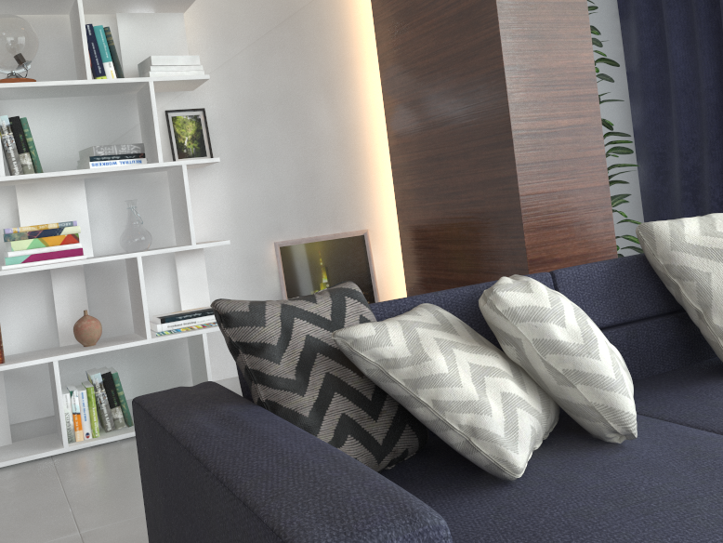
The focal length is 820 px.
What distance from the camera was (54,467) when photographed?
10.3 ft

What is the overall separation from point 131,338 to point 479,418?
2354 mm

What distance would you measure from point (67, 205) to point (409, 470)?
7.98ft

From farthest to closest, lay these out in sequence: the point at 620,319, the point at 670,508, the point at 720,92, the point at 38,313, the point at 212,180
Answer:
the point at 720,92 → the point at 212,180 → the point at 38,313 → the point at 620,319 → the point at 670,508

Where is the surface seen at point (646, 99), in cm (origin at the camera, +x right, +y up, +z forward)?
(163, 98, 459)

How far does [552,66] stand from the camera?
3208 mm

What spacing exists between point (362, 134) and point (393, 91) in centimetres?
31

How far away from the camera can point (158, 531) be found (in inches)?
63.9

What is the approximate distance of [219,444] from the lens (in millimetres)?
1247

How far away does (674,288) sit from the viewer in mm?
2066

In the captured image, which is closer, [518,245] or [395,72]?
[518,245]

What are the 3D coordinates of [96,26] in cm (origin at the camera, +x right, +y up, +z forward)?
(-111, 102, 338)

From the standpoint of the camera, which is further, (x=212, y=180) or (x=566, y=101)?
(x=212, y=180)

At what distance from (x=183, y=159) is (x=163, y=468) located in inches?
95.9

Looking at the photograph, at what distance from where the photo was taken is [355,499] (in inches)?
37.5

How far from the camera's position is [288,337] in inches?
60.2

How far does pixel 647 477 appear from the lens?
1400mm

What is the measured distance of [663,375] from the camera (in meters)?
2.11

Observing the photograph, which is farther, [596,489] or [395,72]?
[395,72]

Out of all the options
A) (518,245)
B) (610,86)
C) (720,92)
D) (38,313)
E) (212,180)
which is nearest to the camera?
(518,245)

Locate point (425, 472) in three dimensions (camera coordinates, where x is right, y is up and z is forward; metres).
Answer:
(0.12, -0.38, 1.58)

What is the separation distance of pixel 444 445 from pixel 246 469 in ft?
2.34

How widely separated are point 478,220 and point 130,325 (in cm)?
160
